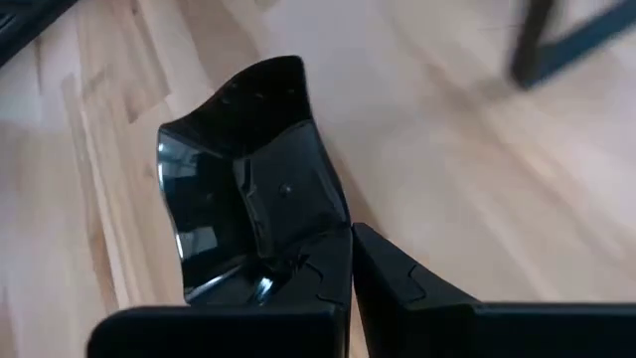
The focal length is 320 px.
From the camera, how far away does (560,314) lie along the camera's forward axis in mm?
35

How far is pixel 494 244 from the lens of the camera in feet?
0.468

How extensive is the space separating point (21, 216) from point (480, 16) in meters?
0.363

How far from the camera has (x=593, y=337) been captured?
3.6 centimetres

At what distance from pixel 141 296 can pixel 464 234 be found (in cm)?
19.4

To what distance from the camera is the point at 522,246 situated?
5.46 inches

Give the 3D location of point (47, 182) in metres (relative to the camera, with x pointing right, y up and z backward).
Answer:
(-0.226, -0.002, -0.261)

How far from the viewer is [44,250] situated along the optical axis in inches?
9.58

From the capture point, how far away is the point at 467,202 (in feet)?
0.493

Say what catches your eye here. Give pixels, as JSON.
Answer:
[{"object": "square mini plate", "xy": [248, 184]}]

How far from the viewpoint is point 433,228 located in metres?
0.153

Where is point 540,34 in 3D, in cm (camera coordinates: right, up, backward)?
(10.6, 7.1, -15.7)

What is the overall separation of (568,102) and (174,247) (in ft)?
0.742

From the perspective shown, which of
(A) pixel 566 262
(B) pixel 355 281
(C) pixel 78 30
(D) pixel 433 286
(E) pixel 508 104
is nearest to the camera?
(D) pixel 433 286

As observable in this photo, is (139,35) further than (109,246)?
Yes

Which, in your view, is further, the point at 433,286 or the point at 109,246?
the point at 109,246

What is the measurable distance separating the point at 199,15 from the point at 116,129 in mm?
108

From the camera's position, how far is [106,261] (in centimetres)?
21.9
